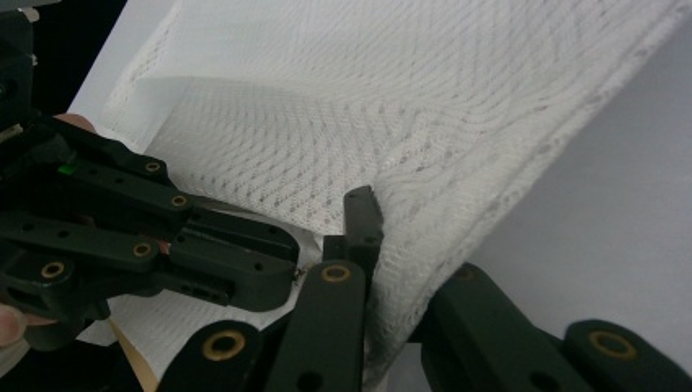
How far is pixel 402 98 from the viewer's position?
0.144m

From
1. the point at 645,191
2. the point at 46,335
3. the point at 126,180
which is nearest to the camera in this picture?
the point at 645,191

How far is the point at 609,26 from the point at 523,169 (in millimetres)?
49

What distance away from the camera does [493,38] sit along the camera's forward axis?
126 mm

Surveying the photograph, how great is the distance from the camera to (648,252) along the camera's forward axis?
0.317ft

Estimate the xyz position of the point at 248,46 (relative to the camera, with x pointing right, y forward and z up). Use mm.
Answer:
(-64, 236, 99)

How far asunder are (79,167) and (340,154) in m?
0.099

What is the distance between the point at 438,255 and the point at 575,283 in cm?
5.6

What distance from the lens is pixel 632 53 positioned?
0.085 meters

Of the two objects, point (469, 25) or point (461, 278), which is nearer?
point (461, 278)

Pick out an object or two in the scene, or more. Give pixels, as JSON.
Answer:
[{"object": "mesh", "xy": [408, 105]}]

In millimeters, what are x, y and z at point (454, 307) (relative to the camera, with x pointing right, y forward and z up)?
(19, 62, -20)

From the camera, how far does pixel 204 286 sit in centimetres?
11.3

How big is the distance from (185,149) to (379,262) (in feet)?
0.584

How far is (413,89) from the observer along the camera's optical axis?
14.4cm

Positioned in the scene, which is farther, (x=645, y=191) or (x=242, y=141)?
(x=242, y=141)

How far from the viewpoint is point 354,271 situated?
71 mm

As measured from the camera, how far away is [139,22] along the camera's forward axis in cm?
37.3
